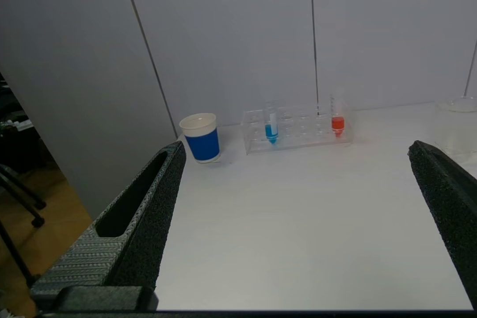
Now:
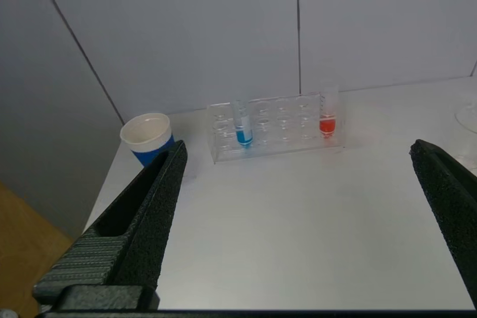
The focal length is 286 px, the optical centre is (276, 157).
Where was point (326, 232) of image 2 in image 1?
[334, 190]
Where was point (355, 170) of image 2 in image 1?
[360, 154]
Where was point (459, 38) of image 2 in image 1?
[448, 64]
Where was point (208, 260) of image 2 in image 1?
[239, 206]
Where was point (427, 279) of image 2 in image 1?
[415, 217]
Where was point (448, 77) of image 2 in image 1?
[444, 98]
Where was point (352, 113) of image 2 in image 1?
[361, 121]
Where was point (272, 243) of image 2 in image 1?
[290, 197]
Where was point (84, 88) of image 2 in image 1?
[152, 103]
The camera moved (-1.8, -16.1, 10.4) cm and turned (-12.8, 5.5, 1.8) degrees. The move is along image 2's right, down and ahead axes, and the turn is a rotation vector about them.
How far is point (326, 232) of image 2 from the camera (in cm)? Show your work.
Match in image 1: (334, 190)
Lens distortion: small
Without the rotation = (334, 190) rotated by (12.8, -5.5, -1.8) degrees = (306, 124)
Parallax in y = 124 - 232 = -108 px
Pixels from centre = 124 - 157 = -33 px
Depth = (focal length * move down - pixels from centre * move ahead) / parallax = (286 * (-16.1) - (-33) * 10.4) / (-108) = (-4604.6 - (-343.2)) / (-108) = -4261.4 / (-108) = 39.5 cm
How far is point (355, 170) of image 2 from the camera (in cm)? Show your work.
Match in image 1: (360, 154)
Lens distortion: small
Without the rotation = (360, 154) rotated by (12.8, -5.5, -1.8) degrees = (332, 87)
Parallax in y = 87 - 170 = -83 px
Pixels from centre = 87 - 157 = -70 px
Depth = (focal length * move down - pixels from centre * move ahead) / parallax = (286 * (-16.1) - (-70) * 10.4) / (-83) = (-4604.6 - (-728)) / (-83) = -3876.6 / (-83) = 46.7 cm
